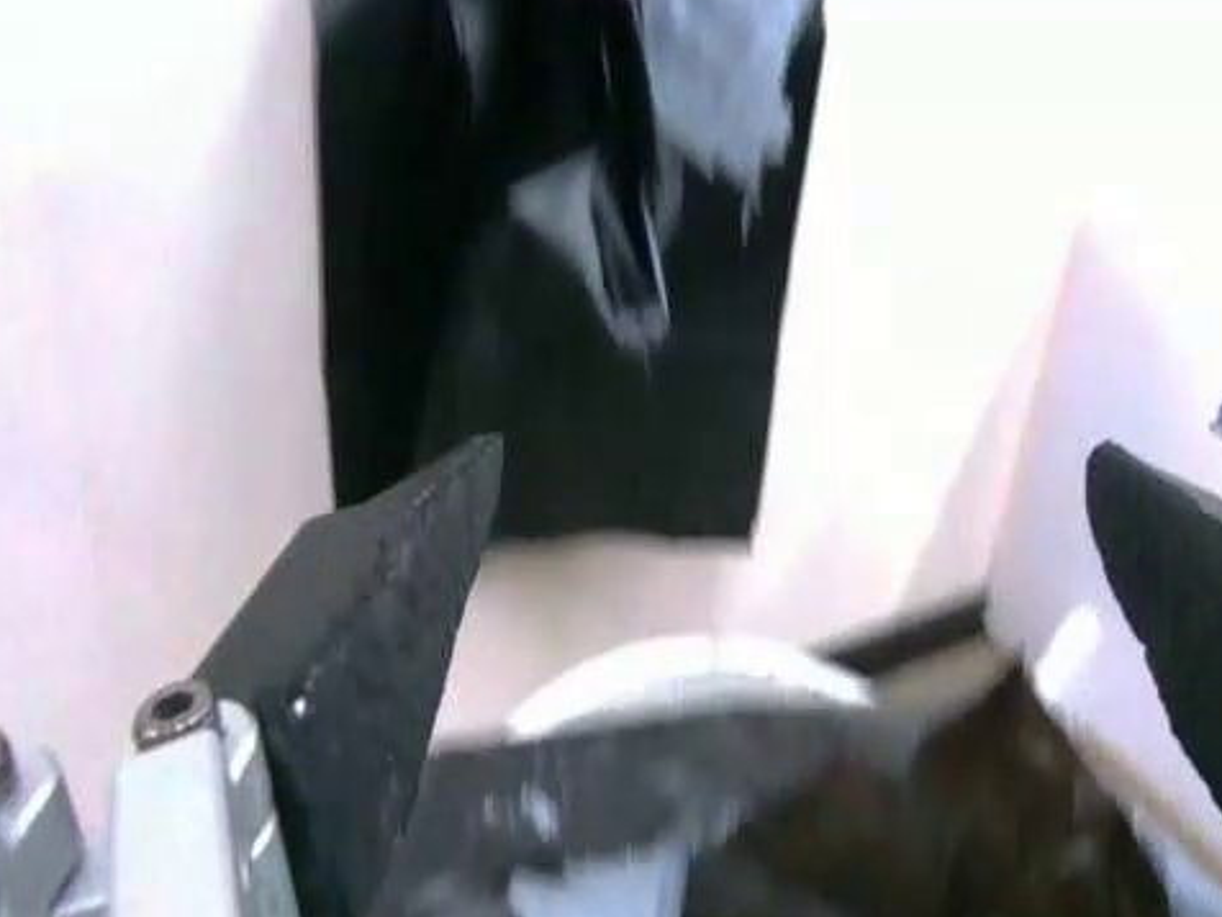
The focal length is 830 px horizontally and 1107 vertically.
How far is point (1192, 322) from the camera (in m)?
0.760
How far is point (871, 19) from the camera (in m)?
0.622
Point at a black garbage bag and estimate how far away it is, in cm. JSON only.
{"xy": [568, 47], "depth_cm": 36.9}
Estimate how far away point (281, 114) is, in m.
0.435
